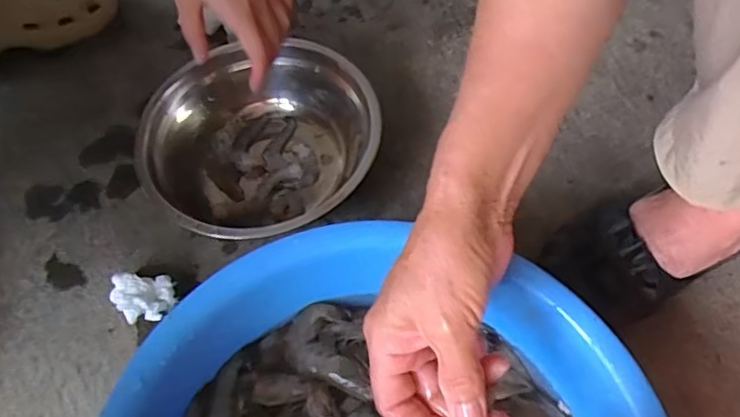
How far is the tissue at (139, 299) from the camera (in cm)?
49.8
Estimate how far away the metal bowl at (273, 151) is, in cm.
53.6
